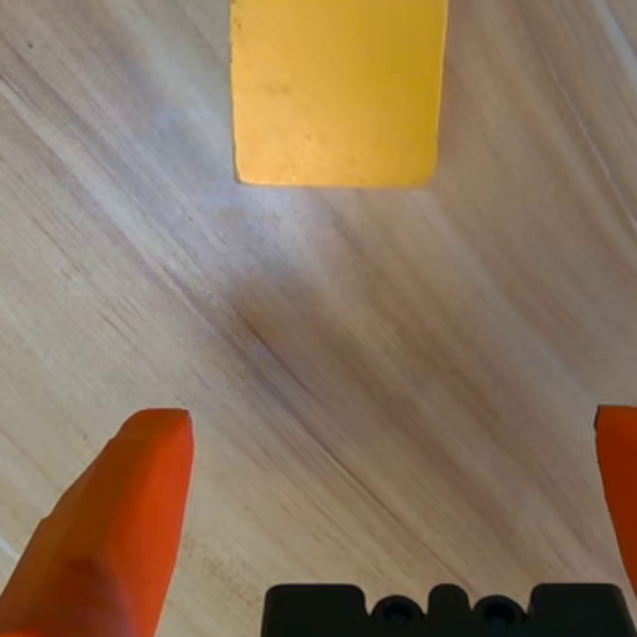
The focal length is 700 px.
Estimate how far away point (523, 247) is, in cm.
17.9
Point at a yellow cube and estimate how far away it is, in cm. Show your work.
Pixel: (335, 33)
Edge pixels: (231, 69), (441, 69)
Size in pixels = 441 - 231 = 210 px
Physical size: about 3.8 cm
Depth = focal length * physical size / size in pixels = 700 * 3.8 / 210 = 12.7 cm
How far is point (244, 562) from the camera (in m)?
0.214
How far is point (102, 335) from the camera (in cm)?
18.6
